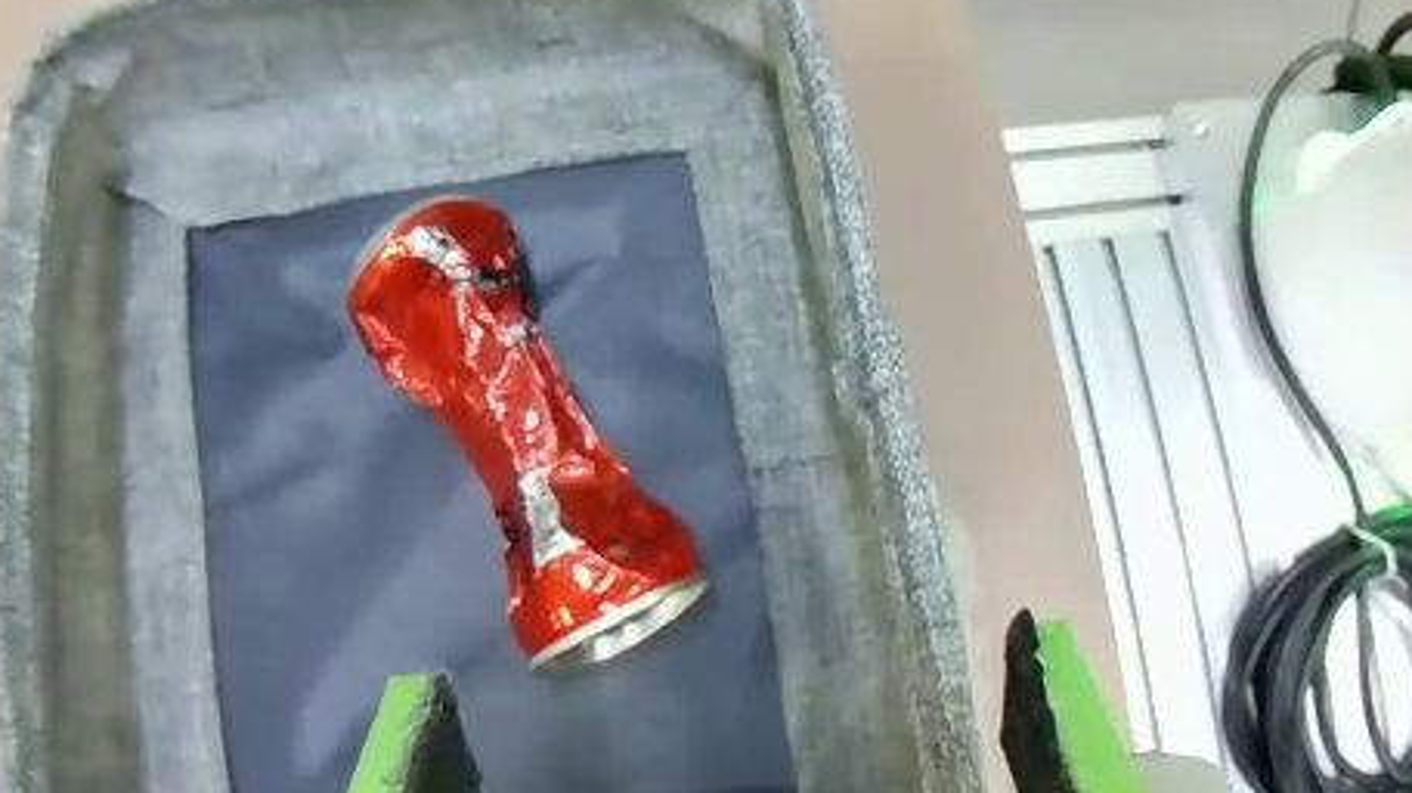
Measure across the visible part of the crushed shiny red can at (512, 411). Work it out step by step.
Real size ≈ 12.7 cm
Edges: (409, 212), (633, 644)
Size in the image = √((633 − 409)² + (644 − 212)²) = 487 px
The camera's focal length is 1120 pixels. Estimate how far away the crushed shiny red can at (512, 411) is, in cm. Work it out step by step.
Depth = focal length × real size / size in the image = 1120 × 12.7 / 487 = 29.2 cm
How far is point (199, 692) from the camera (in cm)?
29.5
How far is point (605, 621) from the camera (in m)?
0.258
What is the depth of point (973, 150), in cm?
35.7
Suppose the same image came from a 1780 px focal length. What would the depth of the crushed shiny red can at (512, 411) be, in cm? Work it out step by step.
Depth = focal length × real size / size in the image = 1780 × 12.7 / 487 = 46.4 cm
